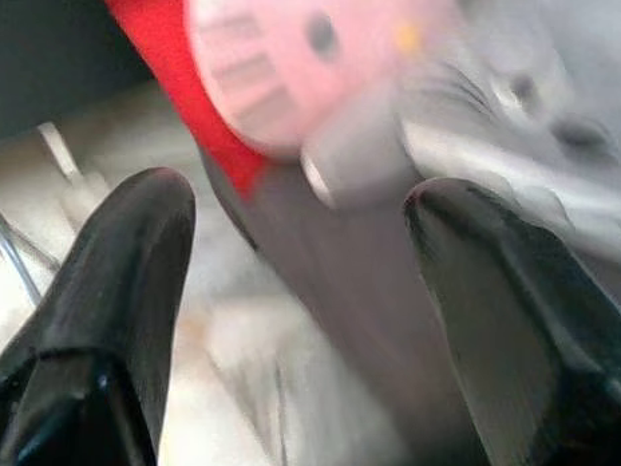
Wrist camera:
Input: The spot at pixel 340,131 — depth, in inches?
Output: 25.2 inches
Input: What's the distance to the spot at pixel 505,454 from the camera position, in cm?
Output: 7.3 centimeters
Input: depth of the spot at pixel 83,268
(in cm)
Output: 6.6 centimeters
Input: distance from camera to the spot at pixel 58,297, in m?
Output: 0.063 meters
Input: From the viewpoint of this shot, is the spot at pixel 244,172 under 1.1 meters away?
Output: yes
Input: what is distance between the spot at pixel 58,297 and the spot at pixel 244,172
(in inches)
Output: 28.7 inches
